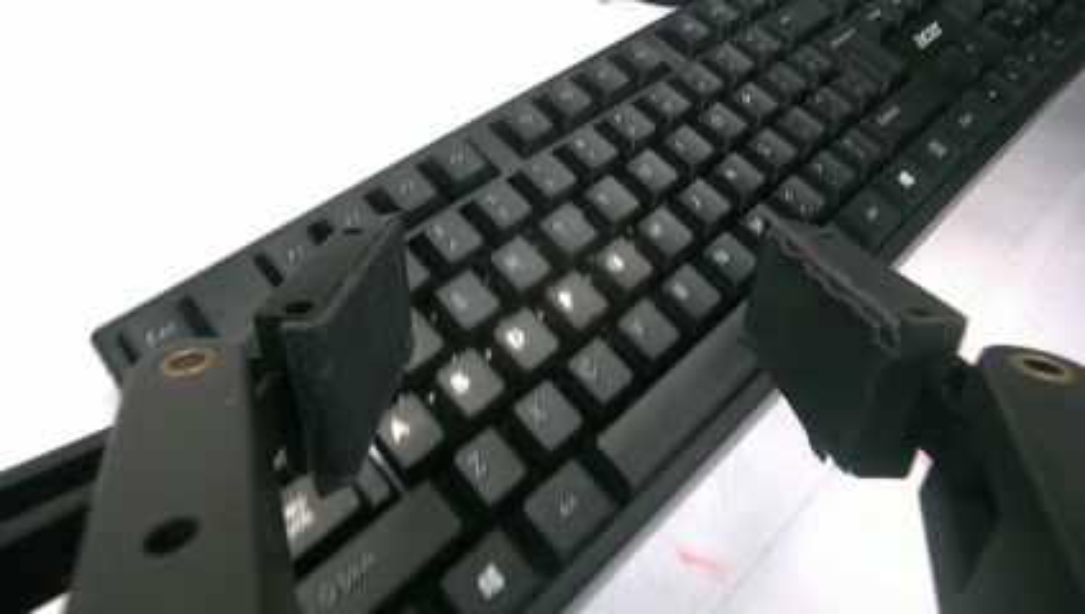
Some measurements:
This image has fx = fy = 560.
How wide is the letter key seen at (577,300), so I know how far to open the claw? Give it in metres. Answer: about 0.013 m
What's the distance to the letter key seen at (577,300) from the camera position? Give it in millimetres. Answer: about 155 mm
